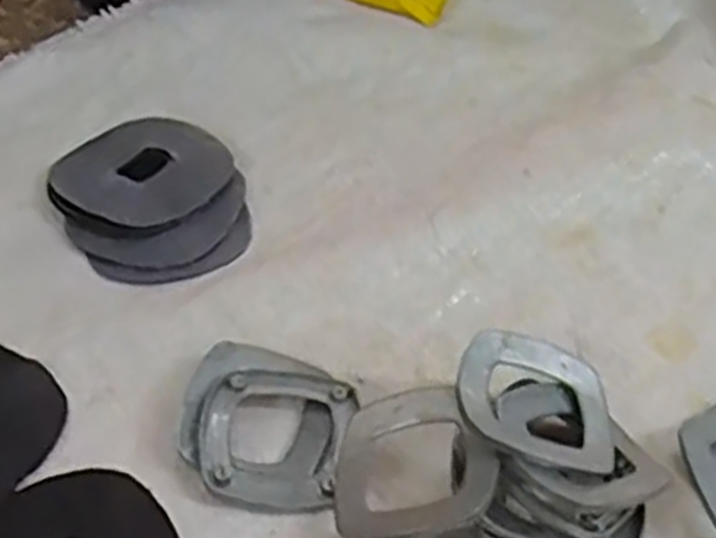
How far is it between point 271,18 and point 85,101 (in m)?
0.125

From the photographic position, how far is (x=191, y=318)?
1.339ft

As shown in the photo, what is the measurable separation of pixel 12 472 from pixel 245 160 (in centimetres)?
20.2

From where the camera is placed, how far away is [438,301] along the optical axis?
0.419m

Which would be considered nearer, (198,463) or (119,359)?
(198,463)

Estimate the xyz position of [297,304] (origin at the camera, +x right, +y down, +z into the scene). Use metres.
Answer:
(-0.027, 0.016, 0.414)

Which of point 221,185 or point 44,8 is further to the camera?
point 44,8

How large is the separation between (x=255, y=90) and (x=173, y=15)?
3.54 inches

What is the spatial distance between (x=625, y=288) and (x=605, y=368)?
5.0 centimetres

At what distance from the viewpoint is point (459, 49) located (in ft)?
1.847

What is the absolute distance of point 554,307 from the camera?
418 mm

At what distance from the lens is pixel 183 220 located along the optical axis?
1.451 feet

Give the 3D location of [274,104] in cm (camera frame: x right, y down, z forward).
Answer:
(-4.6, -9.1, 51.5)

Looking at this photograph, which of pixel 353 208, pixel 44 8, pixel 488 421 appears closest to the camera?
pixel 488 421

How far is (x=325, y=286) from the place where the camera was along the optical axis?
0.420m

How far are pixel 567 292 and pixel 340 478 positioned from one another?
0.146 meters

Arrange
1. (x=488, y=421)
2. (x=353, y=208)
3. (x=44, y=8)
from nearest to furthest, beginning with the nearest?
(x=488, y=421), (x=353, y=208), (x=44, y=8)

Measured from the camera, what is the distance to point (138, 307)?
412 millimetres

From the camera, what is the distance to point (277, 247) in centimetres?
43.9

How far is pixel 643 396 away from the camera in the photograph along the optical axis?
1.266ft

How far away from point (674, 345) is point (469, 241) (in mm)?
103

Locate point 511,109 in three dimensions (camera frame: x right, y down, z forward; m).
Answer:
(0.087, -0.090, 0.519)

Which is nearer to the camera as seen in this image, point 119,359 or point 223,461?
point 223,461
